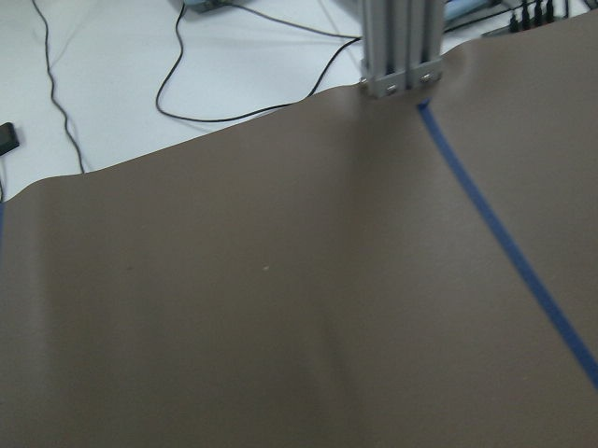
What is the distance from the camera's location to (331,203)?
13.63 inches

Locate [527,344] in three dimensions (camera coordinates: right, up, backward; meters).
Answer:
(0.144, -0.075, -0.272)

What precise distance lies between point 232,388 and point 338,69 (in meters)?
0.430

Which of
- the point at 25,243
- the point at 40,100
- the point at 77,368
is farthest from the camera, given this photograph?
the point at 40,100

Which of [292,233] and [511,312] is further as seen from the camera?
[292,233]

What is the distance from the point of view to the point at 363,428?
264 millimetres

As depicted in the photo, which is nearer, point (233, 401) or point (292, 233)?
point (233, 401)

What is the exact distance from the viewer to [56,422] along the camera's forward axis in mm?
297

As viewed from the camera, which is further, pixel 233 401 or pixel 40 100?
pixel 40 100

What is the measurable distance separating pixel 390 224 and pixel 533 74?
194 millimetres

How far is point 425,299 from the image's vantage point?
29.7 centimetres

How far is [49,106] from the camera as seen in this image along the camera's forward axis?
24.81 inches

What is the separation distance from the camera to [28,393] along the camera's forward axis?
12.21 inches

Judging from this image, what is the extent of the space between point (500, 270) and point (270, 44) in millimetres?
462

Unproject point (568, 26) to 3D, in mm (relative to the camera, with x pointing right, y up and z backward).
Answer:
(248, 184, -397)

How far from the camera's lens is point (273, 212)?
351 mm

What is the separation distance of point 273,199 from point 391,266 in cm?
11.1

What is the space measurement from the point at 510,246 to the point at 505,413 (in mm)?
112

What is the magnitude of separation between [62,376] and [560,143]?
415 millimetres

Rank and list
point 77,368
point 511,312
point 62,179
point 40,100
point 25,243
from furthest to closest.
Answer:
point 40,100
point 62,179
point 25,243
point 77,368
point 511,312

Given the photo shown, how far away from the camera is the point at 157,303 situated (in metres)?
0.329

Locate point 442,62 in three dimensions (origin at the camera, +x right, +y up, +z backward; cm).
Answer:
(13.1, 14.9, -39.5)

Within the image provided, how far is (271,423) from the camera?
0.901ft
